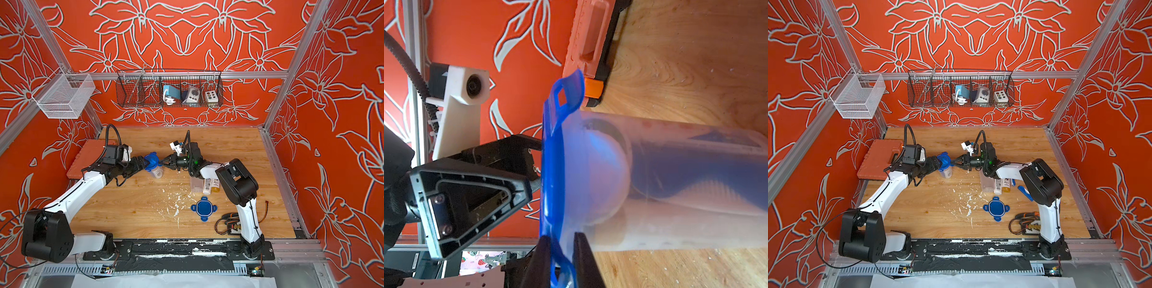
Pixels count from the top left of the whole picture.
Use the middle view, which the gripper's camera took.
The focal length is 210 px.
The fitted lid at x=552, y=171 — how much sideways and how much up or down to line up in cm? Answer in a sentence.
Move 0.6 cm left and 2.4 cm up to align with the fitted lid at x=552, y=171.
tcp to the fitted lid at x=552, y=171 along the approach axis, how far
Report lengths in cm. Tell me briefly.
Around 2.0 cm forward.
